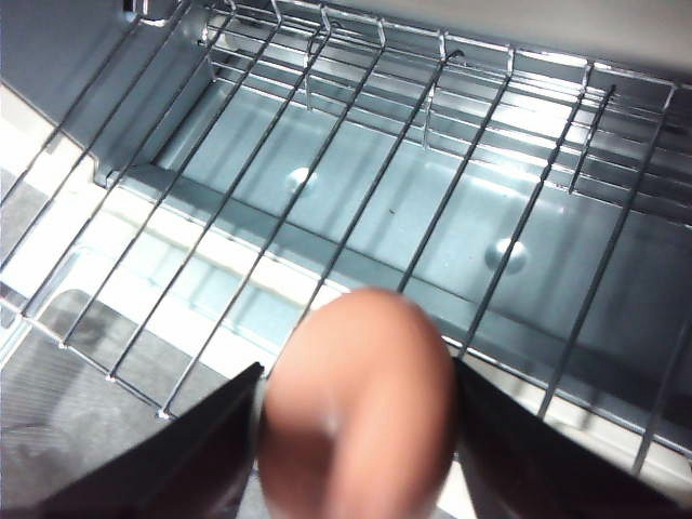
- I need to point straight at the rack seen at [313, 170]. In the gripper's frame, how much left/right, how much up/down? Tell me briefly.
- The gripper should go 19 mm left and 30 mm up.
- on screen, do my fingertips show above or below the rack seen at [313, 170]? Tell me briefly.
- The fingertips appear below the rack seen at [313, 170] in the photo.
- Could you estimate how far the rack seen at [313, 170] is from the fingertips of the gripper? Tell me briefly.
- Around 121 mm, I'd say.
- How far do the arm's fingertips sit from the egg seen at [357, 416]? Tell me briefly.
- roughly 23 mm
